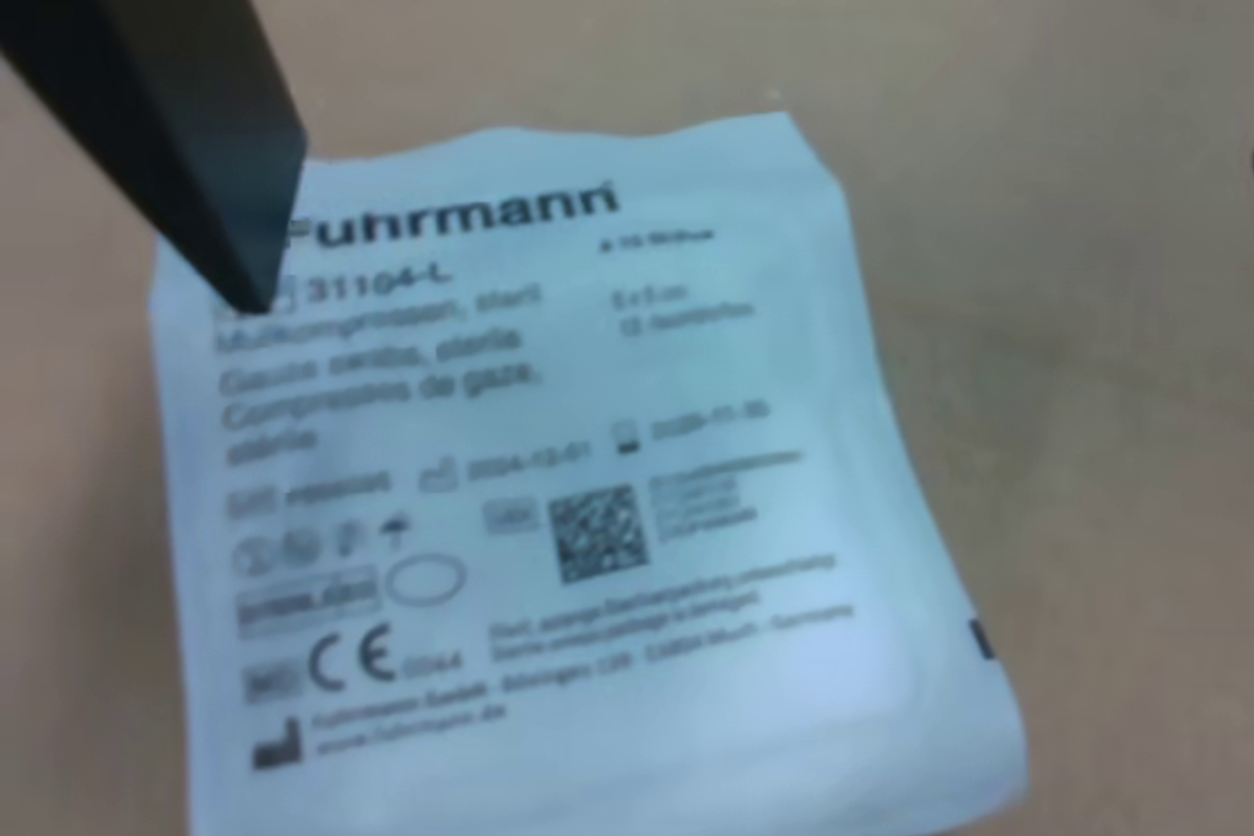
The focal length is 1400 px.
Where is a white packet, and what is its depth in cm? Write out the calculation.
Location: (580, 519)
Edges: (172, 530), (913, 472)
Size in pixels = sqrt((913 - 172)^2 + (530 - 472)^2) = 743 px
True size: about 7.0 cm
Depth = focal length * true size / size in pixels = 1400 * 7.0 / 743 = 13.2 cm
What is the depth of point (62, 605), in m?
0.150
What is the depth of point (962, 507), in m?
0.166
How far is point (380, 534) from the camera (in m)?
0.129
